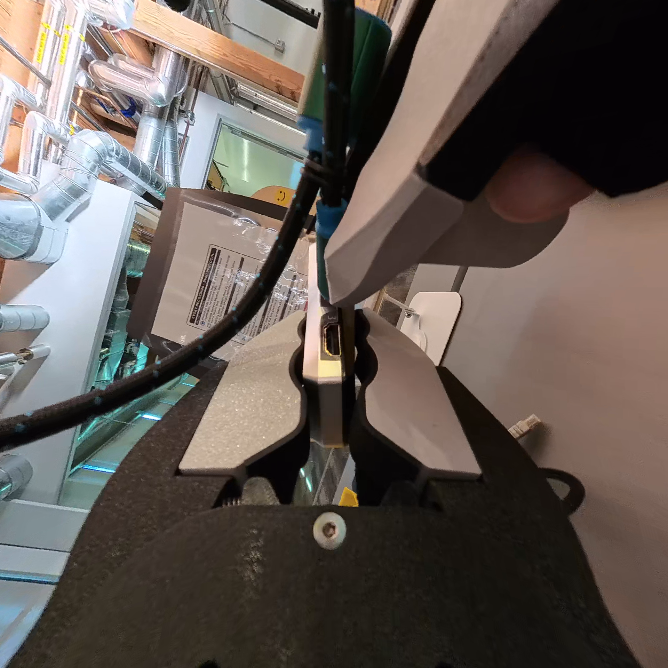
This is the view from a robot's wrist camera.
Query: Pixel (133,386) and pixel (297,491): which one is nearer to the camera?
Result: Pixel (133,386).
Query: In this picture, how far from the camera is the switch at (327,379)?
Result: Around 3.4 inches.
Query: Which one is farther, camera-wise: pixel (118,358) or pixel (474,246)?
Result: Pixel (118,358).
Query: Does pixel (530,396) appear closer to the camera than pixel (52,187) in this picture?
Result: Yes.
